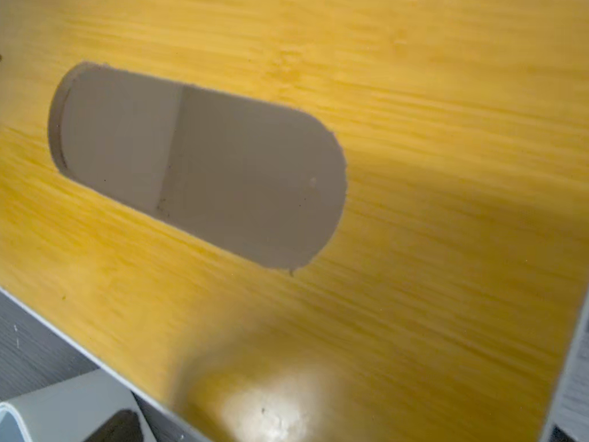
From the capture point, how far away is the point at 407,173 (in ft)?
0.246

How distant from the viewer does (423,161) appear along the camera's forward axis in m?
0.073

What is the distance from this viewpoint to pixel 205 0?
4.10 inches

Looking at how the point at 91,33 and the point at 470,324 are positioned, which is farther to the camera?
the point at 91,33

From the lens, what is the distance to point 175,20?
0.109 meters

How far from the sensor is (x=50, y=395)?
0.740 feet

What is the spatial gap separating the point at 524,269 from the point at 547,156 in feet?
0.063

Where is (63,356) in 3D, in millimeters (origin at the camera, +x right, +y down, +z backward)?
(-162, 89, -294)

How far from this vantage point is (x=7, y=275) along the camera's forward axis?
0.146m

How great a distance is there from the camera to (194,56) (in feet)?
0.347

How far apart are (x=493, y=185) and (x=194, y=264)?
0.236 ft

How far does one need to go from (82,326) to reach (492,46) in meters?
0.129

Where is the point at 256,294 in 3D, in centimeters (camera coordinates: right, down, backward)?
(-0.8, 1.6, -9.1)

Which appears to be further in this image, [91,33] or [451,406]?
[91,33]

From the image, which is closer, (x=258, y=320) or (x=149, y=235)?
(x=258, y=320)

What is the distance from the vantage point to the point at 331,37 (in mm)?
85

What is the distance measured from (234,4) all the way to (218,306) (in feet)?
0.234

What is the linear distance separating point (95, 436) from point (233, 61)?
8.6 centimetres

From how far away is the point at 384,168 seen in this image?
77 millimetres

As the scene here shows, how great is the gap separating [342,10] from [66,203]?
10.3cm

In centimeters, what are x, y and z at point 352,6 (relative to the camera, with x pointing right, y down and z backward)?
(1.3, -4.4, -8.3)

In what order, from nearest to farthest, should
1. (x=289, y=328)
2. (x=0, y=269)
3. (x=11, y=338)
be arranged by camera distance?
(x=289, y=328), (x=0, y=269), (x=11, y=338)

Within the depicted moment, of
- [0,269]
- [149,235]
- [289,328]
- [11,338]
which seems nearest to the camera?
[289,328]
